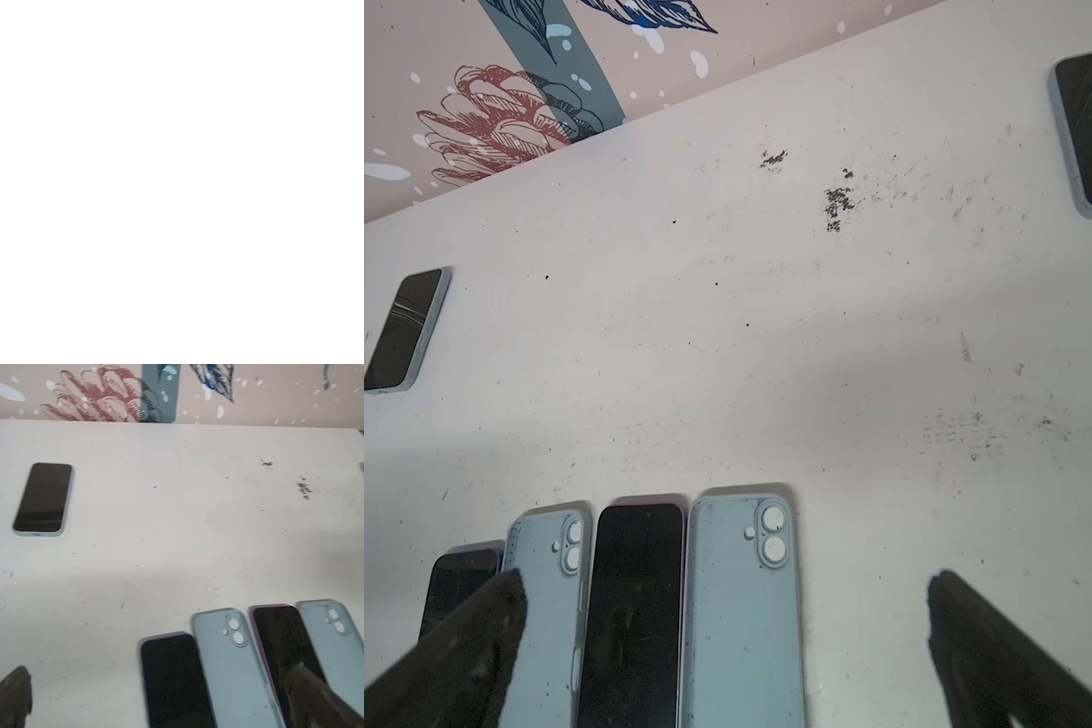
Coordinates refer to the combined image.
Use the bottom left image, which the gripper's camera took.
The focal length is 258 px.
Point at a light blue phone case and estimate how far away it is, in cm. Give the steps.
Pixel: (43, 499)
Opposite edges: (22, 495), (66, 504)
Apparent size = sqrt((66 - 22)^2 + (504 - 495)^2) = 45 px
Physical size ≈ 7.3 cm
Distance from the camera = focal length * physical size / apparent size = 258 * 7.3 / 45 = 41.9 cm
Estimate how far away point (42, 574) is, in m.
0.36
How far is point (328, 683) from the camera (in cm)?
32.4
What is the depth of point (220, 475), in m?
0.53
